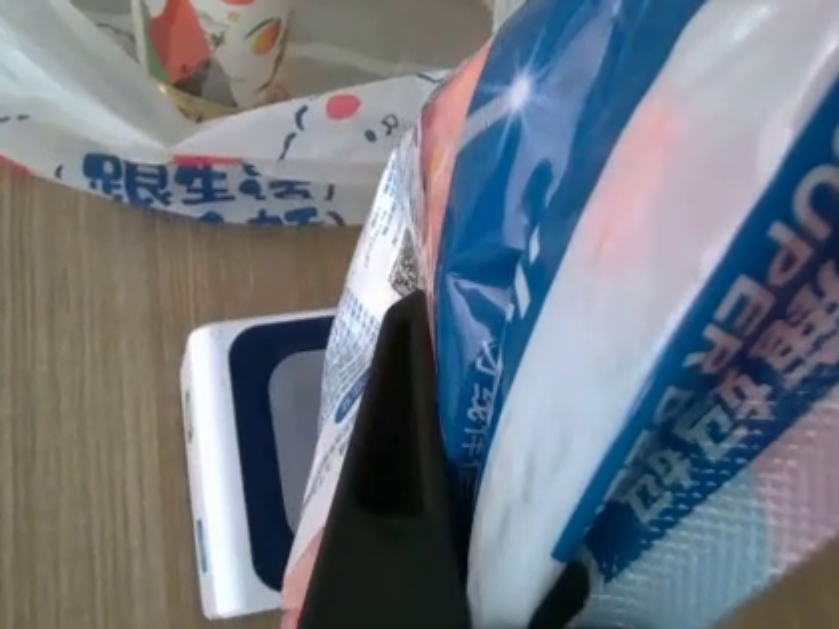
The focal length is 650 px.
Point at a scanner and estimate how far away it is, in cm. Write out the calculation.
Position in the image: (244, 470)
Endpoints: (219, 620), (260, 317)
Size in the image = √((260 − 219)² + (620 − 317)²) = 306 px
Real size ≈ 9.4 cm
Depth = focal length × real size / size in the image = 650 × 9.4 / 306 = 20.0 cm
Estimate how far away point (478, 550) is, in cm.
7.0
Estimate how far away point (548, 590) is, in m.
0.07
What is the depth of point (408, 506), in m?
0.08
